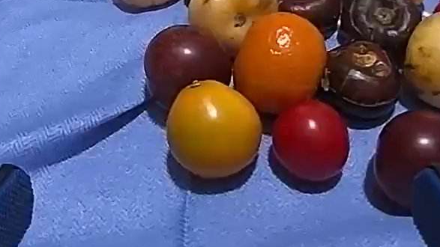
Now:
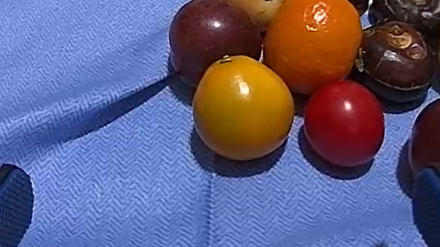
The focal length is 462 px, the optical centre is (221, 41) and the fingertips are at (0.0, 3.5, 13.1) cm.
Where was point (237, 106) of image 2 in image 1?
[206, 127]
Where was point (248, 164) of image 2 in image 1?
[220, 181]
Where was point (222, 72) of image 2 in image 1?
[192, 97]
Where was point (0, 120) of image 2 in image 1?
out of view
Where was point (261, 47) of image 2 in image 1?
[230, 71]
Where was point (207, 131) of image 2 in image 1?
[180, 152]
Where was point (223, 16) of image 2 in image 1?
[194, 43]
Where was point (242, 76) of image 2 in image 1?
[210, 100]
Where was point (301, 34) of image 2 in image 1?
[267, 58]
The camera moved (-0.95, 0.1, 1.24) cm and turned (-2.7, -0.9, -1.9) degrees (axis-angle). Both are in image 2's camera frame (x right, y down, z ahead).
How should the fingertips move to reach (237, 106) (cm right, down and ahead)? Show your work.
Same point in image 1: (206, 127)
Lens distortion: small
Corrected for the turn = (206, 127) rotated by (2.7, 0.9, 1.9) degrees = (211, 104)
Disparity in x = 211 − 237 = -26 px
Pixels from centre = 211 − 221 = -10 px
Depth = (focal length × move right − pixels from centre × move ahead) ÷ disparity = (462 × (-0.95) − (-10) × 1.24) ÷ (-26) = (-438.9 − (-12.4)) ÷ (-26) = -426.5 ÷ (-26) = 16.4 cm
Right of the camera = (x − centre x) × depth ÷ focal length = (237 − 221) × 16.4 ÷ 462 = 0.6 cm
Down from the camera = (y − centre y) × depth ÷ focal length = (106 − 41) × 16.4 ÷ 462 = 2.3 cm
From the fingertips = (right, down, depth) − fingertips = (0.6, 2.3, 16.4) − (0.0, 3.5, 13.1) = (0.6, -1.2, 3.3) cm
If I closed now, would that point be between the fingertips? no
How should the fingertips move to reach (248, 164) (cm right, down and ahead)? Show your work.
Same point in image 1: (220, 181)
Lens distortion: small
Corrected for the turn = (220, 181) rotated by (2.7, 0.9, 1.9) degrees = (223, 158)
Disparity in x = 223 − 248 = -25 px
Pixels from centre = 223 − 221 = 2 px
Depth = (focal length × move right − pixels from centre × move ahead) ÷ disparity = (462 × (-0.95) − 2 × 1.24) ÷ (-25) = (-438.9 − 2.48) ÷ (-25) = -441.38 ÷ (-25) = 17.7 cm
Right of the camera = (x − centre x) × depth ÷ focal length = (248 − 221) × 17.7 ÷ 462 = 1.0 cm
Down from the camera = (y − centre y) × depth ÷ focal length = (164 − 41) × 17.7 ÷ 462 = 4.7 cm
From the fingertips = (right, down, depth) − fingertips = (1.0, 4.7, 17.7) − (0.0, 3.5, 13.1) = (1.0, 1.2, 4.6) cm
If I closed now, would that point be between the fingertips? no
